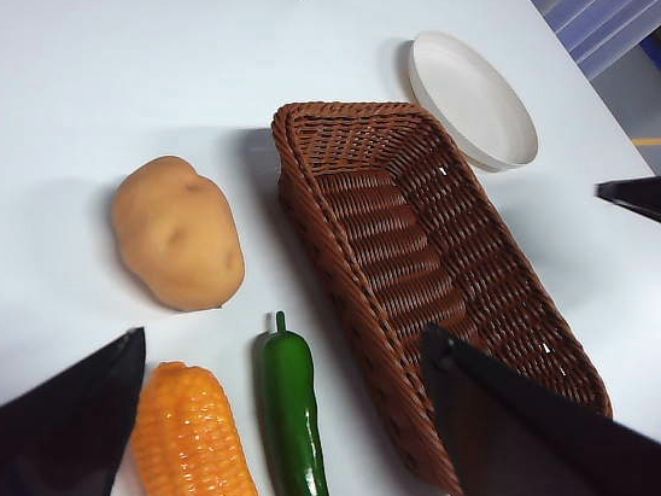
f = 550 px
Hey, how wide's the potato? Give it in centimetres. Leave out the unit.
6.5
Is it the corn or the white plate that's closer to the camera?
corn
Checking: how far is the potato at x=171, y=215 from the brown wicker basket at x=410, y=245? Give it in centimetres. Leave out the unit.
23.6
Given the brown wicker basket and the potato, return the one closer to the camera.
potato
